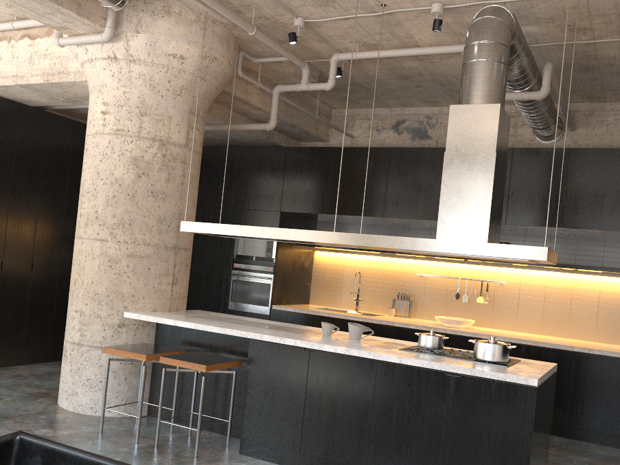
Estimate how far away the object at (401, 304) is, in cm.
807.4
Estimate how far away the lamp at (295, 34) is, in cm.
567.2
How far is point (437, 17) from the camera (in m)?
5.026
